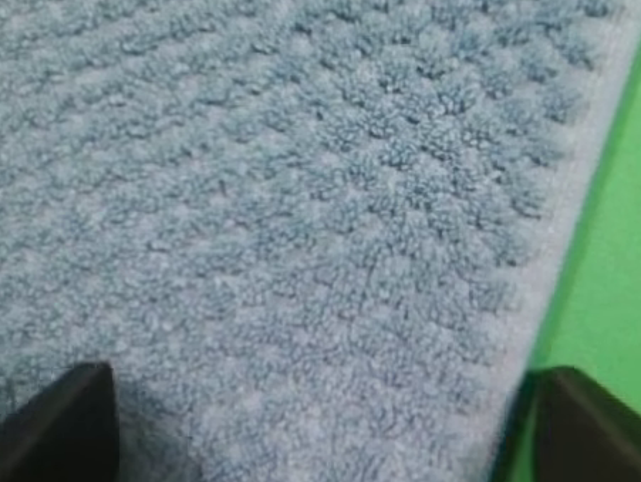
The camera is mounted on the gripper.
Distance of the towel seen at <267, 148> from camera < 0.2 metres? yes
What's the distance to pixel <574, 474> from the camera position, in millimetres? Its depth is about 100 millimetres.
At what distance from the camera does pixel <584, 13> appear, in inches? Approximately 4.9 inches.
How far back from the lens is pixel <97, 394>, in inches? Roughly 4.2 inches.
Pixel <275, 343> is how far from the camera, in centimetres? The depth is 12.9 centimetres.
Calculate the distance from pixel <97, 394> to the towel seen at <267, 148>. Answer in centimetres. Just about 5.1 centimetres.
